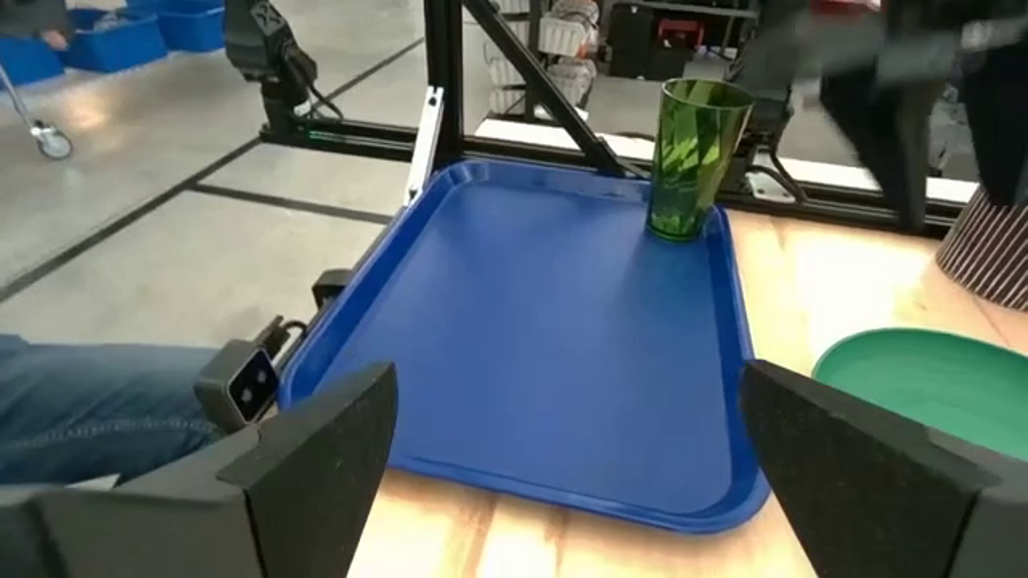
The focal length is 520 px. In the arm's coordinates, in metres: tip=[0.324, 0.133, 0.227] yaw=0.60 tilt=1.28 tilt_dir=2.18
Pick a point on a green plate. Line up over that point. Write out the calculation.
Green plate: at (940, 378)
Going straight down, the gripper lands: below the picture
Error right in the picture ~ 0.319 m
Error up in the picture ~ 0.207 m
Picture right, in the arm's axes = (cos(yaw), sin(yaw)) = (cos(0.60), sin(0.60)) = (0.825, 0.565)
Picture up, in the arm's axes = (-sin(yaw), cos(yaw)) = (-0.565, 0.825)
Move = error right * picture right + error up * picture up = 0.319 * (0.825, 0.565) + 0.207 * (-0.565, 0.825) = (0.146, 0.351) m
Goal = tip + move = (0.324, 0.133) + (0.146, 0.351) = (0.470, 0.484) m
Length of the move = sqrt(0.146**2 + 0.351**2) = 0.380 m
Lined up already (within 0.02 m)? 0.380 >= 0.02, so no
